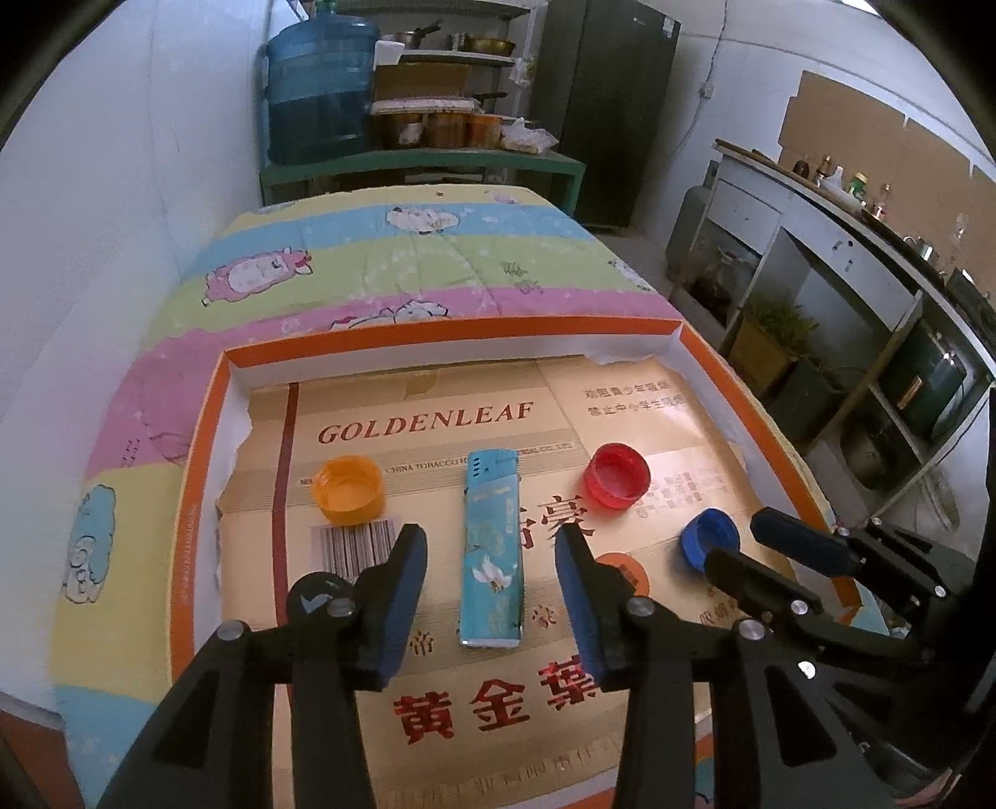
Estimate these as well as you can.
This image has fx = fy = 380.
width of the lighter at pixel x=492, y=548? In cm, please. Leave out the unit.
2.1

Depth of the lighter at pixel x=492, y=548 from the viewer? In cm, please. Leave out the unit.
13.9

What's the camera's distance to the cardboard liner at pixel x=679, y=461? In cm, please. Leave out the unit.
19.6

